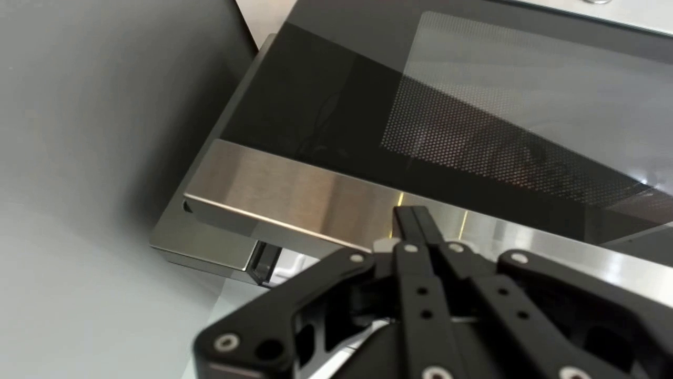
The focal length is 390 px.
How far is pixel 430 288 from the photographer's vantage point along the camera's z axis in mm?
98

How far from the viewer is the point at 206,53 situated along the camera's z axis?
0.442 metres

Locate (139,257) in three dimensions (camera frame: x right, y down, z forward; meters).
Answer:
(-0.210, 0.070, 0.406)

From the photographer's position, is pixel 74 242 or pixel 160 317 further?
pixel 160 317

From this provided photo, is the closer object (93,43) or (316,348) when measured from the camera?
(316,348)

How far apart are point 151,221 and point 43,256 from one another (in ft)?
0.350

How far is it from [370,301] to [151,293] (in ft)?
1.270

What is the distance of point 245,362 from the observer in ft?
0.271

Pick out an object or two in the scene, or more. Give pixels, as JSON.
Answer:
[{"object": "door", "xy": [309, 116]}]

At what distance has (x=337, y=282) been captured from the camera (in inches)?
4.22

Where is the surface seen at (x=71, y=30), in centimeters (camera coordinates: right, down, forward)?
(-20.6, -12.4, 29.8)

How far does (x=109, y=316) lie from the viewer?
38.6 cm

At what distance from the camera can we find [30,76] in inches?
10.96

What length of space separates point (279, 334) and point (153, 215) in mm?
372

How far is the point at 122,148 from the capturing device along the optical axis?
36.2 cm

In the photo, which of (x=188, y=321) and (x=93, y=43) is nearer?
(x=93, y=43)

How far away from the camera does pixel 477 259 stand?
12.2cm
